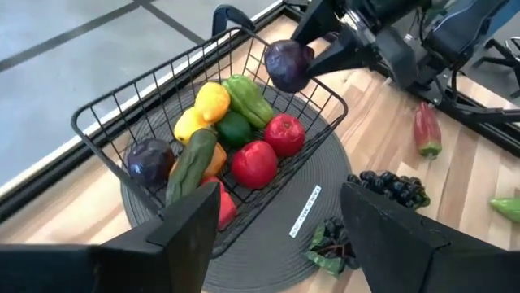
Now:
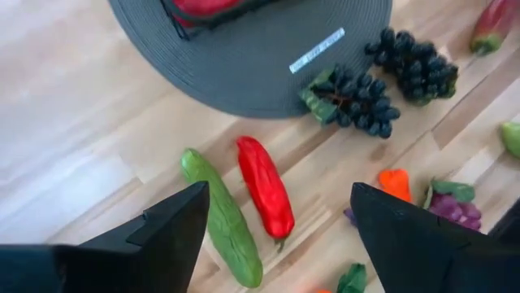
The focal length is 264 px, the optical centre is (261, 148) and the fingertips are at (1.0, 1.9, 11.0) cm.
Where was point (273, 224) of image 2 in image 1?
out of view
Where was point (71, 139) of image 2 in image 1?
out of view
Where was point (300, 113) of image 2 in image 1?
[313, 270]
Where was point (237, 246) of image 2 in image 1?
out of view
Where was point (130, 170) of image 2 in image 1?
out of view
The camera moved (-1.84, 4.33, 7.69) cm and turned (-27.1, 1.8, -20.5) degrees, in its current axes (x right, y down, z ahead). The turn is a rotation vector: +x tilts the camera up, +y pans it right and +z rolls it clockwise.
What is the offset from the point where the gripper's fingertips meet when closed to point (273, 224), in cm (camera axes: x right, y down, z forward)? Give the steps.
Match in image 1: out of view, so can't triangulate
Estimated depth ≈ 29.5 cm
Right of the camera = (x - centre x) * depth / focal length = (273 - 261) * 29.5 / 264 = 1.3 cm
Down from the camera = (y - centre y) * depth / focal length = (224 - 148) * 29.5 / 264 = 8.5 cm
From the fingertips = (right, down, depth) - fingertips = (1.3, 8.5, 29.5) - (1.0, 1.9, 11.0) = (0.3, 6.6, 18.5) cm
Between the fingers? no
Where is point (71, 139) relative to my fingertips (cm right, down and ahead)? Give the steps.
Match in image 1: out of view, so can't triangulate
Estimated depth ≈ 25.5 cm
Right of the camera ≈ -18.6 cm
Down from the camera ≈ -0.9 cm
From the fingertips = (right, down, depth) - fingertips = (-18.6, -0.9, 25.5) - (1.0, 1.9, 11.0) = (-19.6, -2.8, 14.5) cm
Between the fingers? no
